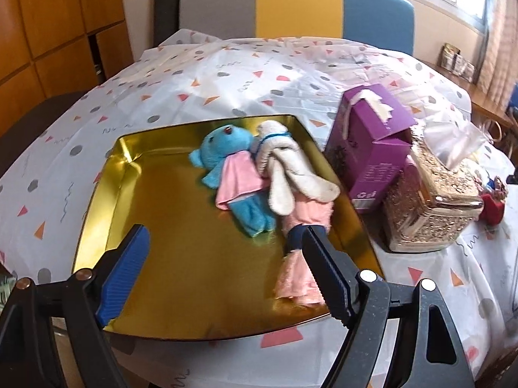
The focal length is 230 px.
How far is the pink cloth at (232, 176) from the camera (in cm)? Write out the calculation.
True span ≈ 4.9 cm
Endpoints: (224, 161), (244, 196)
Apparent span = √((244 − 224)² + (196 − 161)²) = 40 px
Distance from the camera = focal length × true span ÷ apparent span = 230 × 4.9 ÷ 40 = 28.2 cm
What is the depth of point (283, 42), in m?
0.860
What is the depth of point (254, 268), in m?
0.220
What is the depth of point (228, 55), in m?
0.624
